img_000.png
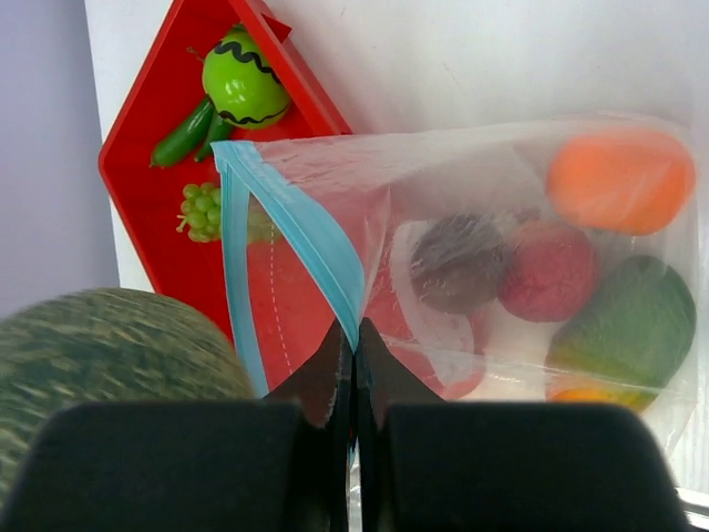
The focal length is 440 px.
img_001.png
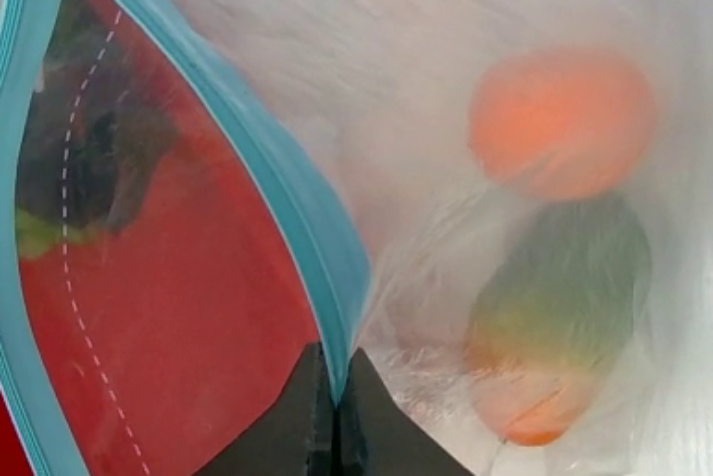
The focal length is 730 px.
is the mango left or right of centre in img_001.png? right
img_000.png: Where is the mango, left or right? right
